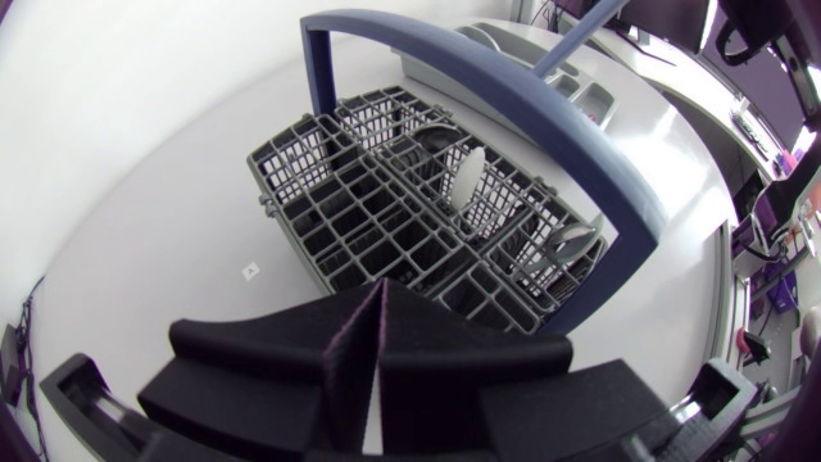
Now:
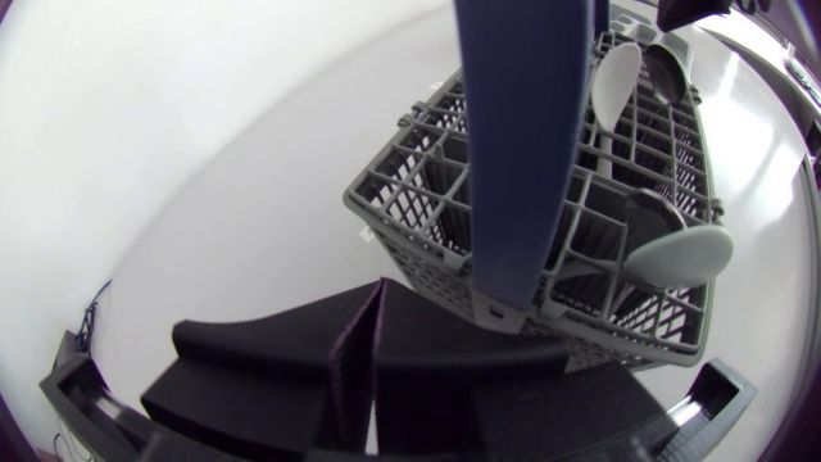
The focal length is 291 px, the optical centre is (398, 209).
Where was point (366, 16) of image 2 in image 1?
[293, 34]
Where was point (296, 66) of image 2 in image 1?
[218, 81]
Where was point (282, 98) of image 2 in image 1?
[201, 111]
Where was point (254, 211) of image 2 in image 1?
[163, 233]
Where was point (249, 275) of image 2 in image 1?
[158, 294]
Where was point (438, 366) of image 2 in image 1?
on the gripper
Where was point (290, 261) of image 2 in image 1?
[189, 286]
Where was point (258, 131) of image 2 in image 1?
[175, 146]
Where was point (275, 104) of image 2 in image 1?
[194, 117]
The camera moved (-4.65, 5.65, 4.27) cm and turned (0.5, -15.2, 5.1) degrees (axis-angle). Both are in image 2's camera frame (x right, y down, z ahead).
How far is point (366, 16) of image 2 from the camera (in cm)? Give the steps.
In image 1: (293, 34)
Lens distortion: too large to triangulate
Depth ≈ 52.0 cm
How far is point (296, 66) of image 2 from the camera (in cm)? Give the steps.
In image 1: (218, 81)
Lens distortion: too large to triangulate
Depth ≈ 48.9 cm
